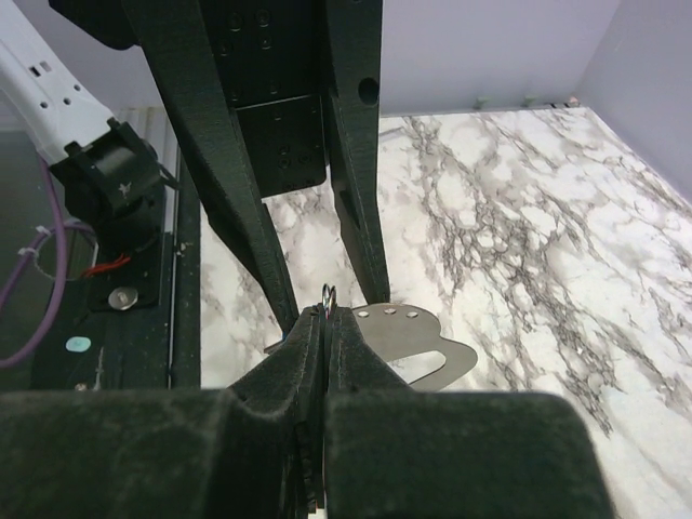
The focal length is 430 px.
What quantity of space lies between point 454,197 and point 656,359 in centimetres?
30.9

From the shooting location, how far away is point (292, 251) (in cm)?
51.9

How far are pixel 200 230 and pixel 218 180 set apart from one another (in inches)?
16.30

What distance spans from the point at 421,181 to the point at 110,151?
399mm

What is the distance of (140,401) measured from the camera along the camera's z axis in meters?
0.033

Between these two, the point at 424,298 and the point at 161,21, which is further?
the point at 424,298

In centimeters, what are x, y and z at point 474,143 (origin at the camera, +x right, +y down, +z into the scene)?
(20.4, -19.5, 69.0)

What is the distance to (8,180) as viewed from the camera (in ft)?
1.828

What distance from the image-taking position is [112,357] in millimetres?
416

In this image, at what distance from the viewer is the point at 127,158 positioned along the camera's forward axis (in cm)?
40.9

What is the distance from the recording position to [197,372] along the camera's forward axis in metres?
0.418

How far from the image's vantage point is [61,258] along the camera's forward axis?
14.62 inches

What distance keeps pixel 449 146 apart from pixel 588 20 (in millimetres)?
353

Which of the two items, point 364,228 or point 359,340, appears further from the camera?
point 364,228

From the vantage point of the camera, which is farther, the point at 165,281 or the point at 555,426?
the point at 165,281

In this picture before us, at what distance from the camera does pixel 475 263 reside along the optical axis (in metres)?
0.528

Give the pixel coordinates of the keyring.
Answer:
(328, 291)

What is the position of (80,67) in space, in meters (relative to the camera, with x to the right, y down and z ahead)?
(-0.395, -0.286, 0.615)
